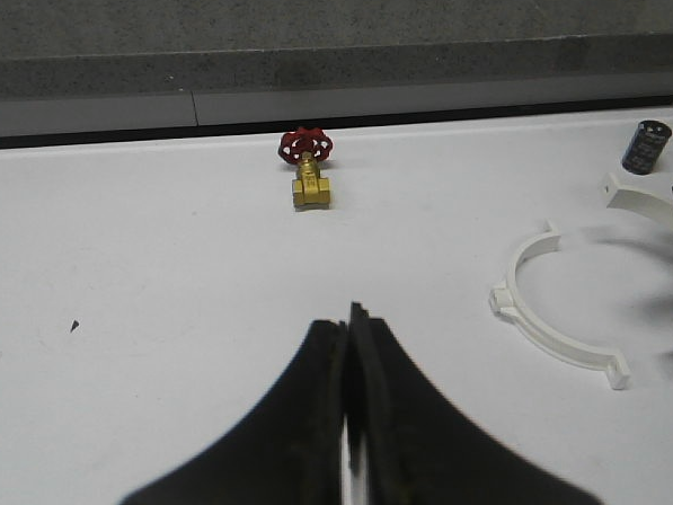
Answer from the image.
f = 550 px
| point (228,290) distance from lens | 443 mm |
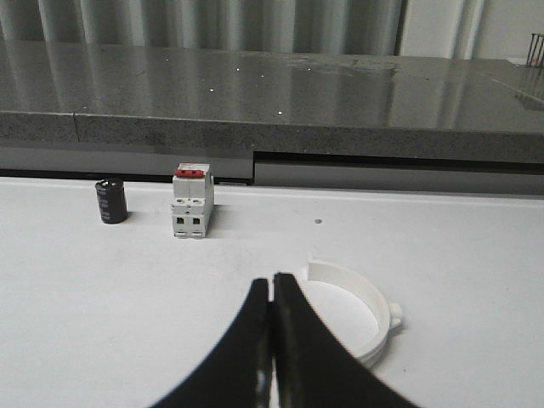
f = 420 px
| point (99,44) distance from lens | 1032 mm |
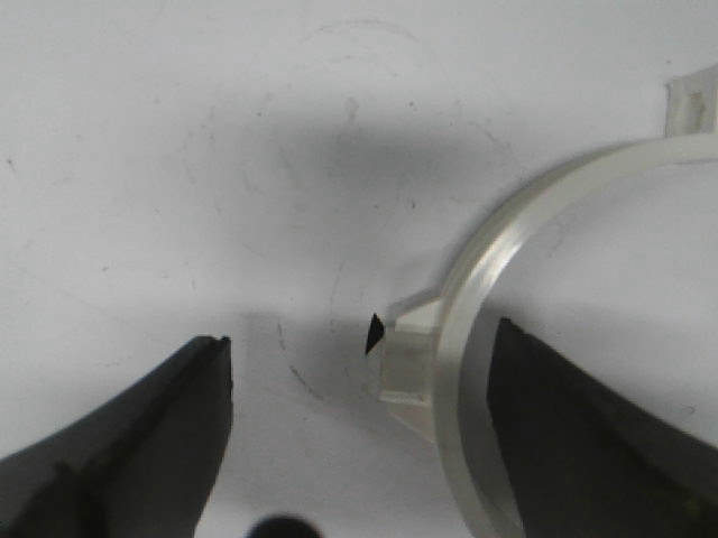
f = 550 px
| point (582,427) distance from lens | 85 mm |
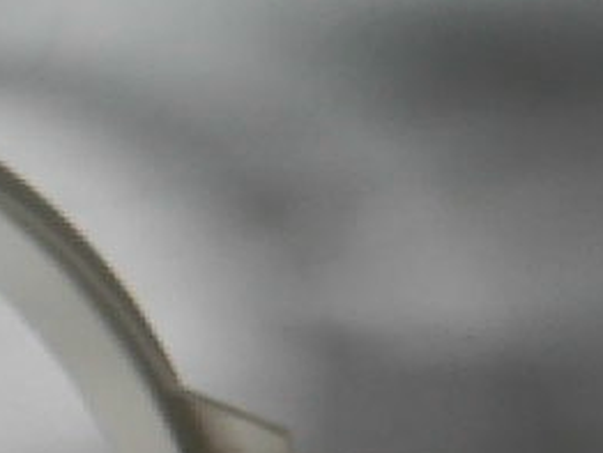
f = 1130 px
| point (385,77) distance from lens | 166 mm |
